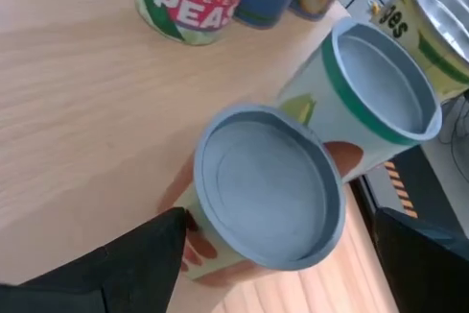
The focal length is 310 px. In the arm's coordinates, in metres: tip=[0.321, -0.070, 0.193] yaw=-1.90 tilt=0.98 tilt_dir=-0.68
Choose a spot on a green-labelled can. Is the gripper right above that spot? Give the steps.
Green-labelled can: at (425, 18)
Spot straight below the gripper: (279, 221)
Offset right in the image ≈ 0.059 m
Offset up in the image ≈ 0.097 m
Image right, in the arm's axes = (cos(yaw), sin(yaw)) = (cos(-1.90), sin(-1.90)) = (-0.323, -0.946)
Image up, in the arm's axes = (-sin(yaw), cos(yaw)) = (0.946, -0.323)
Move = offset right × image right + offset up × image up = 0.059 × (-0.323, -0.946) + 0.097 × (0.946, -0.323) = (0.073, -0.087) m
New position = tip + move = (0.321, -0.070) + (0.073, -0.087) = (0.394, -0.157) m
Distance to move = √(0.073² + (-0.087)²) = 0.114 m
Lined up (within 0.02 m)? 0.114 ≥ 0.02, so no
